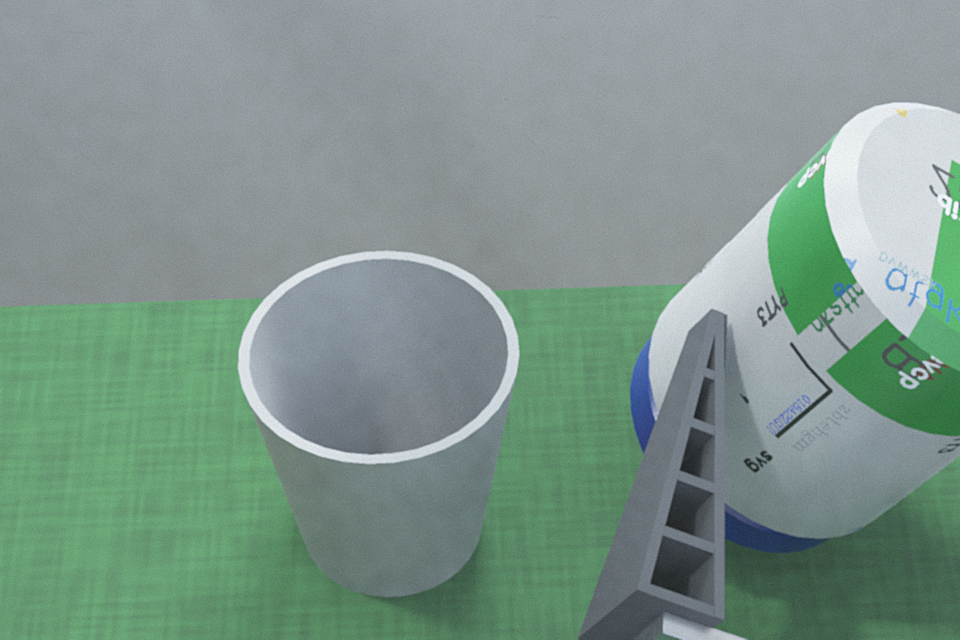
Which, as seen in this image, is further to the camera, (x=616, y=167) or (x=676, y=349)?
(x=616, y=167)

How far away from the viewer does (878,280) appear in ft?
1.797

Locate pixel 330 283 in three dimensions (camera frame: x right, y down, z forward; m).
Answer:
(-0.045, -0.011, 0.643)

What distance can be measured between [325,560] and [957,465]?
20.4cm

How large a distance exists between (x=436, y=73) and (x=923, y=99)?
0.759 ft

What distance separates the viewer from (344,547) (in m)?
0.636

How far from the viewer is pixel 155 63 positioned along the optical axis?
0.992 m

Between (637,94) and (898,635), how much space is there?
0.422 meters

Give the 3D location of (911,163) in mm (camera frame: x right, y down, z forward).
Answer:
(114, -41, 572)

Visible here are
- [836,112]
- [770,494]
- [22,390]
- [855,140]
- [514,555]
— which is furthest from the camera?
[836,112]

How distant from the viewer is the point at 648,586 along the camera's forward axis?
51.9 centimetres

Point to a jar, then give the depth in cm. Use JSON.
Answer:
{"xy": [833, 334], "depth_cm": 56.1}

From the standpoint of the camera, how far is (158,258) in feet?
3.570

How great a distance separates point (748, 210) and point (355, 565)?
48.0 cm

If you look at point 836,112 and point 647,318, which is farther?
point 836,112

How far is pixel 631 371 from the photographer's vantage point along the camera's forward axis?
0.717m

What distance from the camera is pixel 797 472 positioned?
596 mm

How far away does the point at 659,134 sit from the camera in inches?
40.71
